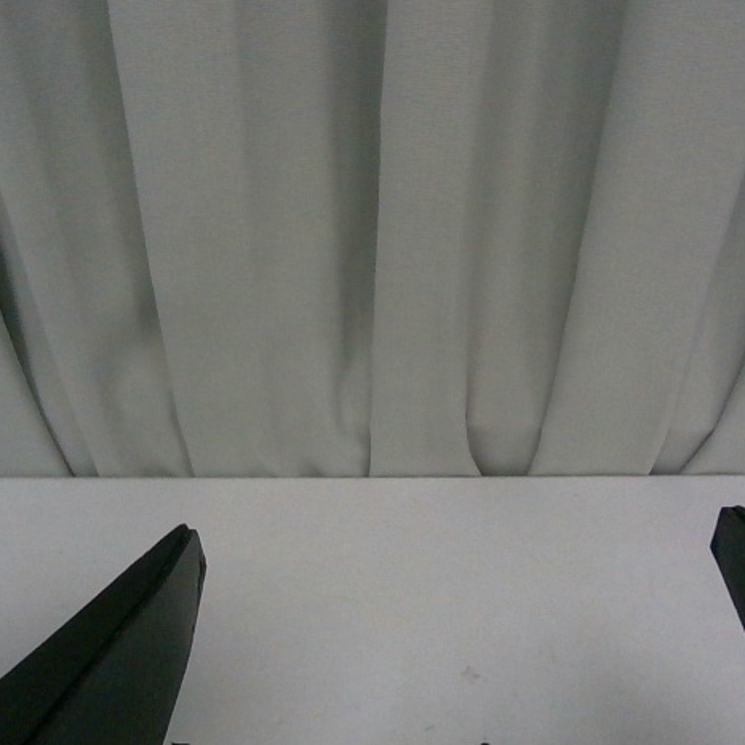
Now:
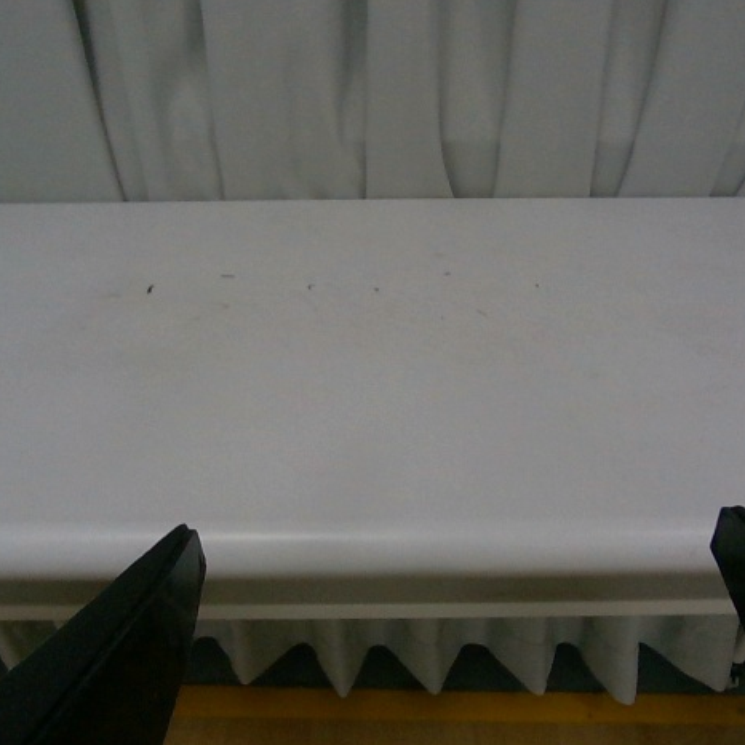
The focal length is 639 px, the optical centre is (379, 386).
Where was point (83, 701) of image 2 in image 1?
on the gripper
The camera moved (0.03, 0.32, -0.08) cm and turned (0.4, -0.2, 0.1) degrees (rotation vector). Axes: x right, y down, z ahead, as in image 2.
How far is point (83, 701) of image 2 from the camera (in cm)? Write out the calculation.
In image 1: it moves with the camera, so can't triangulate
Depth ≈ 7.0 cm
